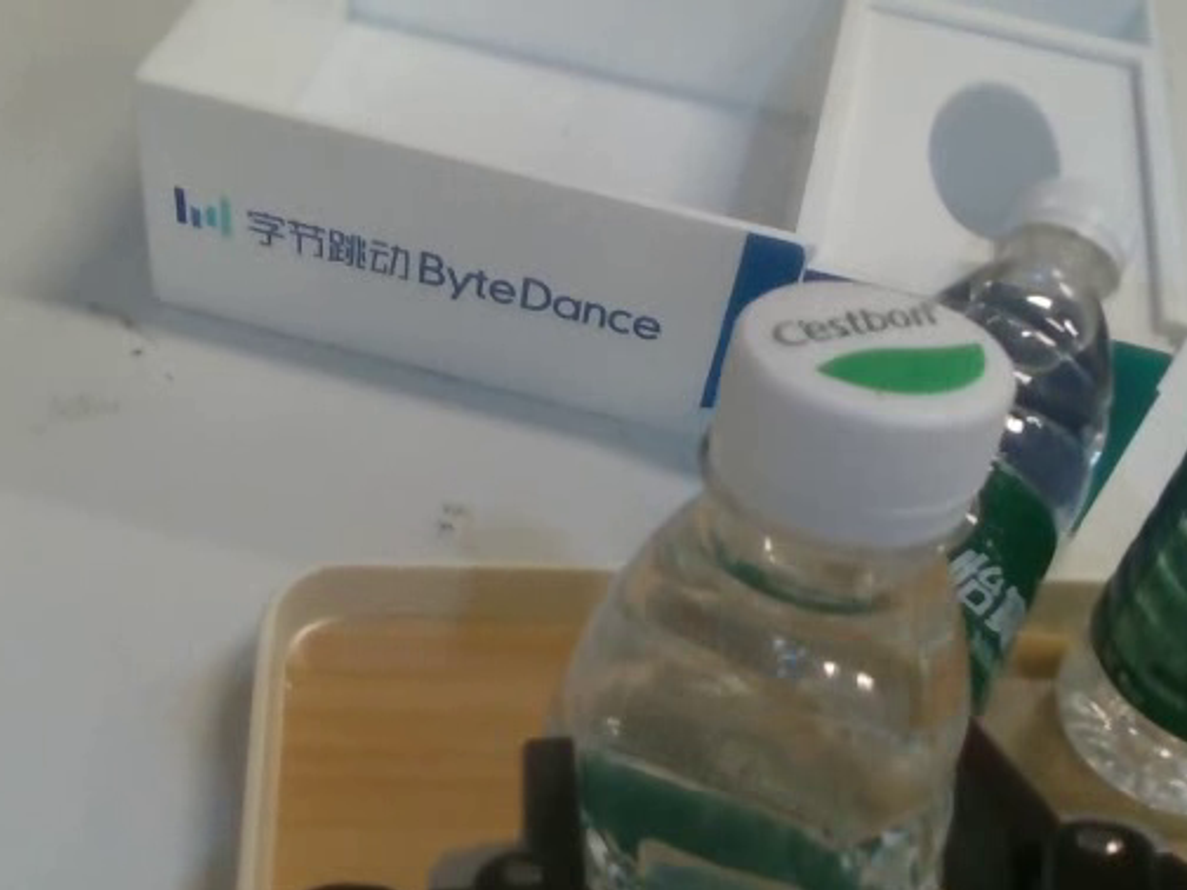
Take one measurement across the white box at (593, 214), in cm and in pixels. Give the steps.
Real size ≈ 30.4 cm
Edges: (147, 214), (1171, 214)
Size in the image = 1171 - 147 = 1024 px
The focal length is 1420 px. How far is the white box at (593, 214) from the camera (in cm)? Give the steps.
Distance from the camera = focal length × real size / size in the image = 1420 × 30.4 / 1024 = 42.2 cm
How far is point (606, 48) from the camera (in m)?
0.567
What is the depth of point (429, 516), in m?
0.414
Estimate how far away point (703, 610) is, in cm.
16.7
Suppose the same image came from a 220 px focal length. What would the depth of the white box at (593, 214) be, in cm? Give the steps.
Distance from the camera = focal length × real size / size in the image = 220 × 30.4 / 1024 = 6.5 cm
